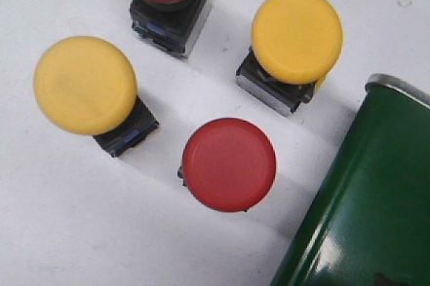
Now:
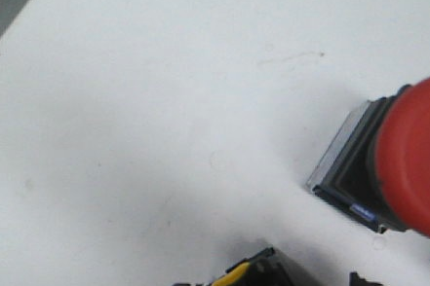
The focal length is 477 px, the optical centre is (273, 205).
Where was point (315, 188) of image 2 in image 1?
[133, 25]
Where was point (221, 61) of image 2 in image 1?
out of view
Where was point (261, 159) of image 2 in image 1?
[104, 19]
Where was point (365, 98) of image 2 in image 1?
out of view
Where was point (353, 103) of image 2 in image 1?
out of view
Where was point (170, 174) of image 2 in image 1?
[42, 35]
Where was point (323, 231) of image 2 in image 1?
[155, 66]
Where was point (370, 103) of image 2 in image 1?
out of view
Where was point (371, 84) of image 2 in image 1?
out of view
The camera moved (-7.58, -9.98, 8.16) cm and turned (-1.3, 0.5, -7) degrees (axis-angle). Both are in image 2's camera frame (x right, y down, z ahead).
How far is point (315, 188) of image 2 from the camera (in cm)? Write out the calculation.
Same point in image 1: (133, 25)
Lens distortion: small
With the camera's turn undone = (133, 25) rotated by (1.3, -0.5, 7) degrees = (151, -4)
Shift in y = -4 - 188 = -192 px
Pixels from centre = -4 - 205 = -209 px
Depth = (focal length · move down - pixels from centre · move ahead) / shift = (477 · (-9.98) - (-209) · 8.16) / (-192) = (-4760.46 - (-1705.44)) / (-192) = -3055.02 / (-192) = 15.9 cm
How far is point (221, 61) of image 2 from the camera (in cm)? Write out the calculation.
Same point in image 1: out of view, so can't triangulate
Estimated depth ≈ 17.3 cm
